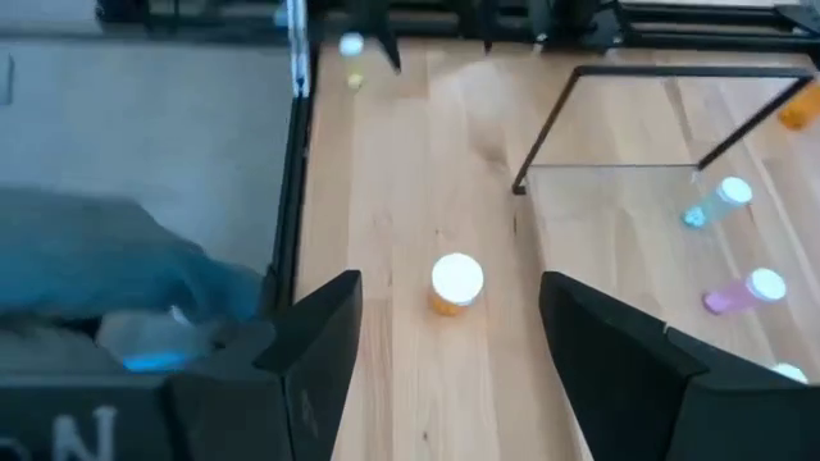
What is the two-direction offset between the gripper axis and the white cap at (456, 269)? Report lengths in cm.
Right: 3.2 cm, down: 10.6 cm

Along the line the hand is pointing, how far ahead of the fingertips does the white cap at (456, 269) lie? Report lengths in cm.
~24.0 cm

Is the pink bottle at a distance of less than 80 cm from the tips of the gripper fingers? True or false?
True

